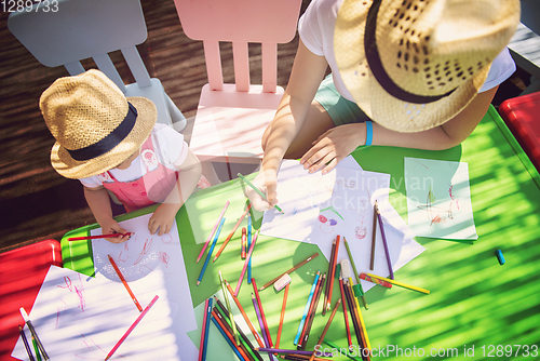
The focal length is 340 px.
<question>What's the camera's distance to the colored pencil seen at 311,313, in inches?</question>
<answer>around 30.1 inches</answer>
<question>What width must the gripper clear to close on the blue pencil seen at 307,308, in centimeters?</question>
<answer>around 0.8 centimeters</answer>
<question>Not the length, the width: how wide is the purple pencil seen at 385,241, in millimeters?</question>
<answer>around 8 millimeters</answer>
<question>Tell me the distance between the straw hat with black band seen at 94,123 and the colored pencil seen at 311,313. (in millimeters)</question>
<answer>around 631 millimeters</answer>
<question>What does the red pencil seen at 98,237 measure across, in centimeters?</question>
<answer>around 0.8 centimeters</answer>
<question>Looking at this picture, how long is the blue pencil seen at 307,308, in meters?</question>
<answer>around 0.169 meters</answer>
